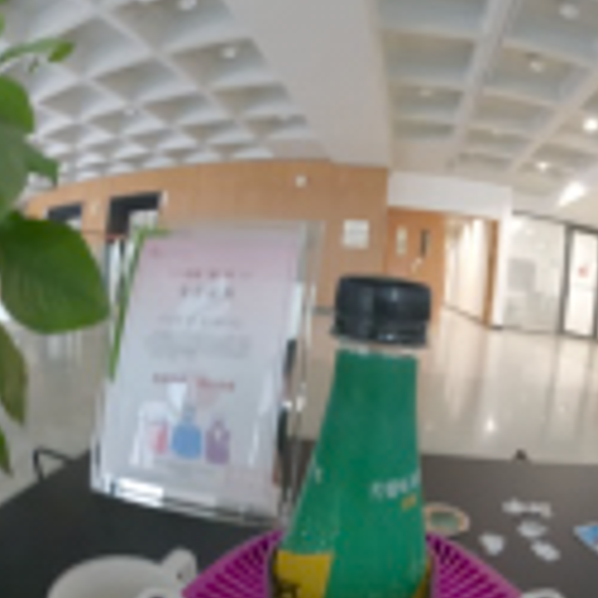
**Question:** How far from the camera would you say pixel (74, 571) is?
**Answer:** 0.18 m

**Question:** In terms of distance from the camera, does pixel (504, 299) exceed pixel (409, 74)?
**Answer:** yep

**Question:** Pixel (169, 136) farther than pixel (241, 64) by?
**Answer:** 2.15 m

